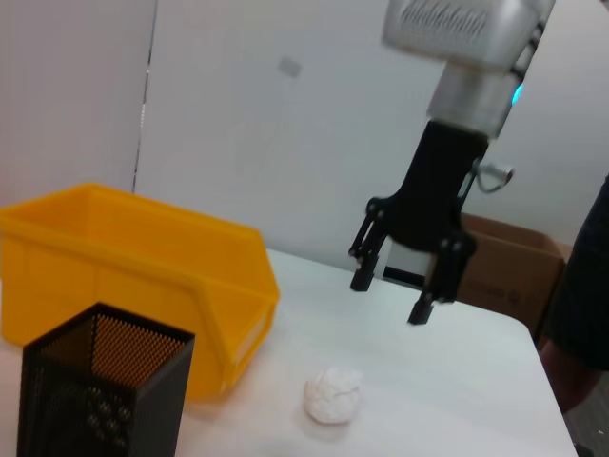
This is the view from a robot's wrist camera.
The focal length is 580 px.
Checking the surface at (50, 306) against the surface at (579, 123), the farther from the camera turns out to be the surface at (579, 123).
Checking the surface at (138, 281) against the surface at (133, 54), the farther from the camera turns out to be the surface at (133, 54).
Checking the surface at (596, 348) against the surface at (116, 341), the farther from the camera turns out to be the surface at (596, 348).
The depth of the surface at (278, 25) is 78 centimeters.
